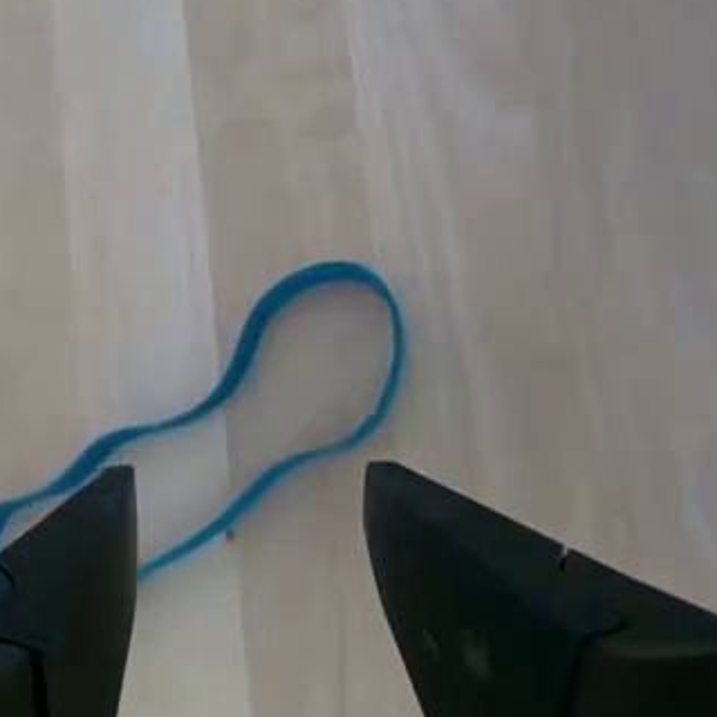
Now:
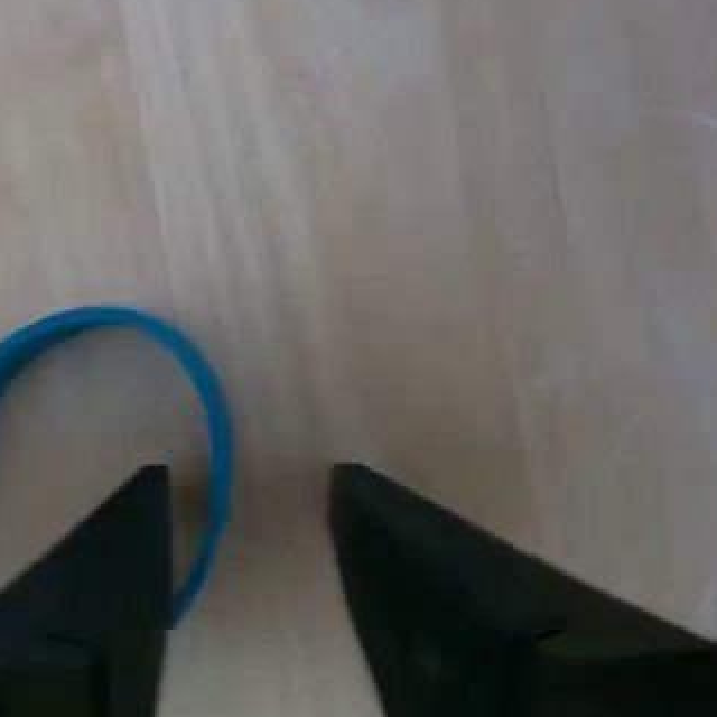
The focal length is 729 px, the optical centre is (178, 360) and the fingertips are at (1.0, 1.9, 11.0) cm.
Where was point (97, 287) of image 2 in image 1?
[334, 254]
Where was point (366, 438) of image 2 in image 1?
[482, 361]
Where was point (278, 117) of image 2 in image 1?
[442, 175]
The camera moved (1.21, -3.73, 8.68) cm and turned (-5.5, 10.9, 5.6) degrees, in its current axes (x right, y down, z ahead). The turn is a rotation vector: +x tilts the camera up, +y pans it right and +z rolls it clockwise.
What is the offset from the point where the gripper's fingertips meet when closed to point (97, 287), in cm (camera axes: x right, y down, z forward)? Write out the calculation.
Match in image 1: (334, 254)
Lens distortion: small
Corrected for the turn = (334, 254) rotated by (5.5, -10.9, -5.6) degrees = (180, 176)
Parallax in y = 176 - 287 = -111 px
Pixels from centre = 176 - 360 = -184 px
Depth = (focal length × move down - pixels from centre × move ahead) / parallax = (729 × (-3.73) - (-184) × 8.68) / (-111) = (-2719.17 - (-1597.12)) / (-111) = -1122.05 / (-111) = 10.1 cm
Right of the camera = (x - centre x) × depth / focal length = (97 - 178) × 10.1 / 729 = -1.1 cm
Down from the camera = (y - centre y) × depth / focal length = (287 - 360) × 10.1 / 729 = -1.0 cm
Offset = (right, down, depth) - fingertips = (-1.1, -1.0, 10.1) - (1.0, 1.9, 11.0) = (-2.1, -2.9, -0.9) cm
Between the fingers? no
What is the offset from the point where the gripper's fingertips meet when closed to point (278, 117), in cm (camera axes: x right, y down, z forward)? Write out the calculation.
Match in image 1: (442, 175)
Lens distortion: small, but there's too little parallax to triangulate reliably
Estimated depth ≈ 10.1 cm
Right of the camera = (x - centre x) × depth / focal length = (278 - 178) × 10.1 / 729 = 1.4 cm
Down from the camera = (y - centre y) × depth / focal length = (117 - 360) × 10.1 / 729 = -3.4 cm
Offset = (right, down, depth) - fingertips = (1.4, -3.4, 10.1) - (1.0, 1.9, 11.0) = (0.4, -5.3, -0.9) cm
Between the fingers? no
